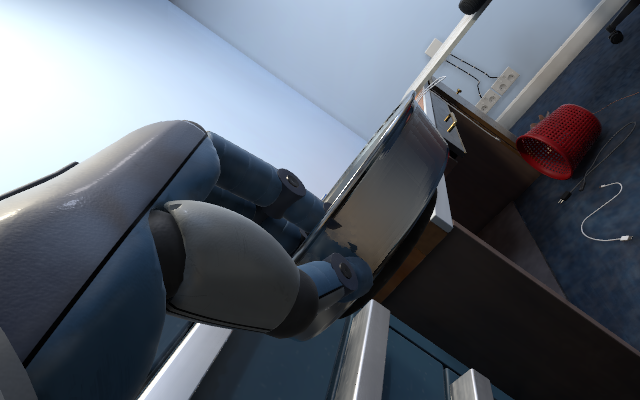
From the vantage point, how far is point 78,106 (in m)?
1.233

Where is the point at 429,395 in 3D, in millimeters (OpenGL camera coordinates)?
(109, -194, -399)

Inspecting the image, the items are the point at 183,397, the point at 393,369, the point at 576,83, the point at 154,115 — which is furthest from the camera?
the point at 576,83

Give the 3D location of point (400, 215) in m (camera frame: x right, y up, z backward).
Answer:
(0.031, -0.006, -0.154)

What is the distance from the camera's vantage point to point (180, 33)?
227.8 centimetres

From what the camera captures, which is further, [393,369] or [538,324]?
[538,324]

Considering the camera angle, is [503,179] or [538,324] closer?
[538,324]

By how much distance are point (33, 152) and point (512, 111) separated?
239.0cm

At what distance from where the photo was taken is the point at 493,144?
5.747 ft

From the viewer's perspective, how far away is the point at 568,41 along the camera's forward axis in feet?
7.303

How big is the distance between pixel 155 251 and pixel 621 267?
1.297 meters

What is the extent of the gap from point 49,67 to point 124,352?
1.573 m

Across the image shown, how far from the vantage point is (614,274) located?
1065 mm

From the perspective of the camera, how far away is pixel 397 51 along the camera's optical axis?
8.046ft

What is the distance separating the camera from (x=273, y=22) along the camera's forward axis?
100.45 inches

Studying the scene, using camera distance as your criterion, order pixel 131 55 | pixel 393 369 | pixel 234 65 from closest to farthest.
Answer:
pixel 393 369, pixel 131 55, pixel 234 65

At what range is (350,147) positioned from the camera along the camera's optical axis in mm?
2412

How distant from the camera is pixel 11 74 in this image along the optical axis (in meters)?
1.172

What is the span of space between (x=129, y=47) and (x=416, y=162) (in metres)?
1.936

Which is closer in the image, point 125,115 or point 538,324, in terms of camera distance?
point 538,324

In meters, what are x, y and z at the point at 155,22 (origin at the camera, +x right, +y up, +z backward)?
(-0.897, 0.967, -2.188)

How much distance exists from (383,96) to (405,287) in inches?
86.61

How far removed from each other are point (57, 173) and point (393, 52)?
259.0 centimetres
